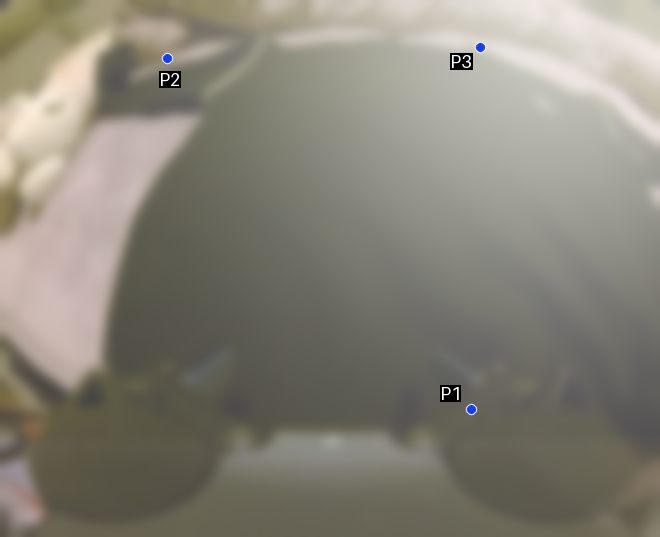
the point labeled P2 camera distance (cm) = 52.1
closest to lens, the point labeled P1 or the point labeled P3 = point labeled P1
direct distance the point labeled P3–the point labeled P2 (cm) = 69.9
